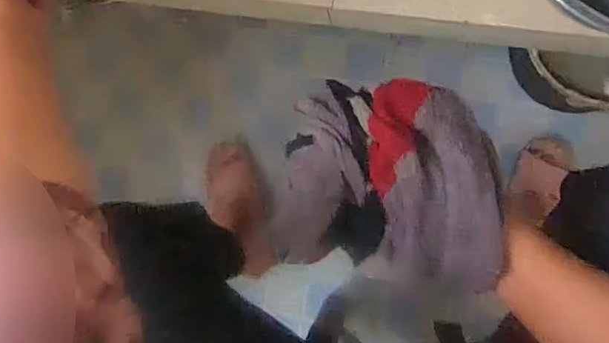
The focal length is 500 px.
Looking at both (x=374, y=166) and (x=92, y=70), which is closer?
(x=374, y=166)

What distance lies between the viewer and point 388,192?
40.0 centimetres

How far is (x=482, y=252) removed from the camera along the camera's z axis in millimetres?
387

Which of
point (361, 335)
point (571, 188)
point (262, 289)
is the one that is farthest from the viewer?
point (262, 289)

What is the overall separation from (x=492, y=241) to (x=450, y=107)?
109mm

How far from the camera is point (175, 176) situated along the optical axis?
1030 millimetres

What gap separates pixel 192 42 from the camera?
968 millimetres

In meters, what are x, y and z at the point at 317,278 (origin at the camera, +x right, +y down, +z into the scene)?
(0.025, 0.201, 0.941)

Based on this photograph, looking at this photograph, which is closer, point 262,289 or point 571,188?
point 571,188

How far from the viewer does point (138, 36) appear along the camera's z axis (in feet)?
3.121

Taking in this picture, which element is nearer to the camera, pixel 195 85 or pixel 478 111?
pixel 478 111

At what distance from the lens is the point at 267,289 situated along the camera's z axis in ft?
3.042

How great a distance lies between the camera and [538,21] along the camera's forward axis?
601 mm

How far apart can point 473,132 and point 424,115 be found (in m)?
0.039

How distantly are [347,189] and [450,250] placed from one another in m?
0.095

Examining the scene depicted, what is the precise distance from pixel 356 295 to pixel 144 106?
1.802ft

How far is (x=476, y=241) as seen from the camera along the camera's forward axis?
38.7cm

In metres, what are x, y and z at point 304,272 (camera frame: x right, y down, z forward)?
(0.001, 0.189, 0.942)

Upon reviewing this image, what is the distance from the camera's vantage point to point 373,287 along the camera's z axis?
83.3 centimetres

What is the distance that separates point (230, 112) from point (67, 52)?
31.3 cm

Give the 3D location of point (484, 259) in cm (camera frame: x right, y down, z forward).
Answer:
(14.1, 6.9, 38.8)

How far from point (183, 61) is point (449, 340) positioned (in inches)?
27.97

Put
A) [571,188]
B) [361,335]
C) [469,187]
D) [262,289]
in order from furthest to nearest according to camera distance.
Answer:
[262,289]
[361,335]
[571,188]
[469,187]
